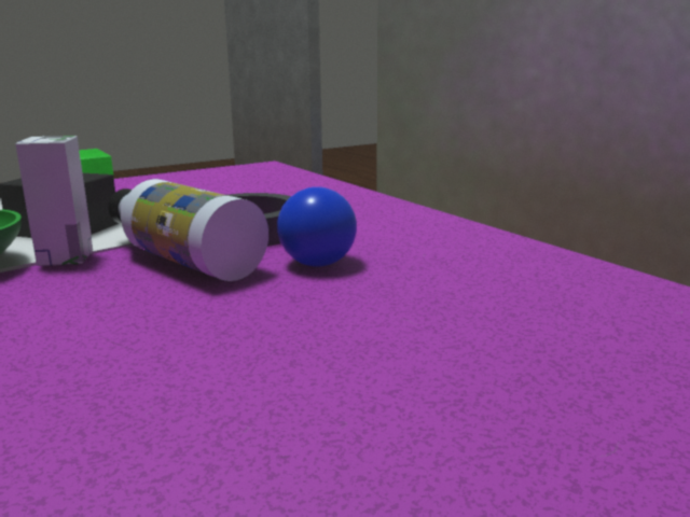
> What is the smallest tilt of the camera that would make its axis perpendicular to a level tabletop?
72°.
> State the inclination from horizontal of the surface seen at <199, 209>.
37°.
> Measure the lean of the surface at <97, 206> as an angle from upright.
0°.
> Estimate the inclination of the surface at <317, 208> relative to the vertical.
42°.
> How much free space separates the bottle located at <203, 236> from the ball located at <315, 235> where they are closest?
0.9 centimetres.
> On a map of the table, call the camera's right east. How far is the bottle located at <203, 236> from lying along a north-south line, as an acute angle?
46°.
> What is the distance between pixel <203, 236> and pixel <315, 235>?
7.6 centimetres.
